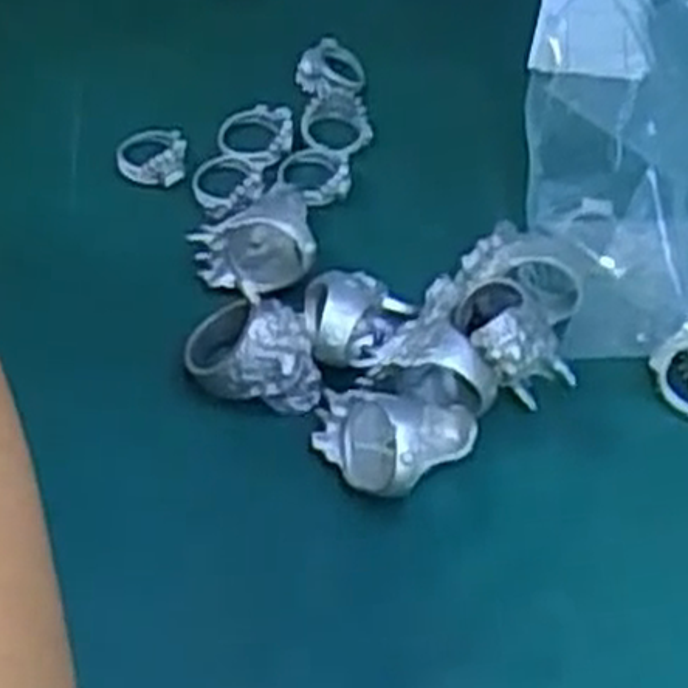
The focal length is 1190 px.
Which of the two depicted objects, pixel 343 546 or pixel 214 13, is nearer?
pixel 343 546

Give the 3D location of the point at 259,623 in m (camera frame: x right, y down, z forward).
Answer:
(-0.021, 0.067, 0.287)

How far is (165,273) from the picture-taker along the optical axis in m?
0.34

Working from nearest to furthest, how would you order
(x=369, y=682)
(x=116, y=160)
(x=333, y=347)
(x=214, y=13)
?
(x=369, y=682) < (x=333, y=347) < (x=116, y=160) < (x=214, y=13)

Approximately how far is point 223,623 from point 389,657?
0.04 metres

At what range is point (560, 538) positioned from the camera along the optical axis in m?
0.31

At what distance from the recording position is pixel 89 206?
355 mm

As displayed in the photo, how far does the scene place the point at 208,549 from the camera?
29.6 cm

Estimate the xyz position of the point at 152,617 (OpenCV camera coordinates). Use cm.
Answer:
(-4.6, 6.5, 28.3)

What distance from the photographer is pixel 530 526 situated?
0.31 meters

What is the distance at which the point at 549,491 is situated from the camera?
31.9 centimetres

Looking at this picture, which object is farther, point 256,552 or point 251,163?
point 251,163

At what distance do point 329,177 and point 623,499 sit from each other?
0.12m

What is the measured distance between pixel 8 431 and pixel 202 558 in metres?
0.07

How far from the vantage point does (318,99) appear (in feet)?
1.25

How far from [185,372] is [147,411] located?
0.048 ft

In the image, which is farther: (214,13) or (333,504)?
(214,13)

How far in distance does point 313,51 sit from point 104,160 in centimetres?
7.8

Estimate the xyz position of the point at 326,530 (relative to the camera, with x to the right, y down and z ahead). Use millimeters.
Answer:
(-5, 47, 304)

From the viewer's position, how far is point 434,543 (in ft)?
1.00

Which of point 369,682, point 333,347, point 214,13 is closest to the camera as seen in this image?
point 369,682

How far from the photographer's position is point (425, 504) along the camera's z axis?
0.31 m

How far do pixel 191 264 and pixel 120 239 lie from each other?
0.084 ft
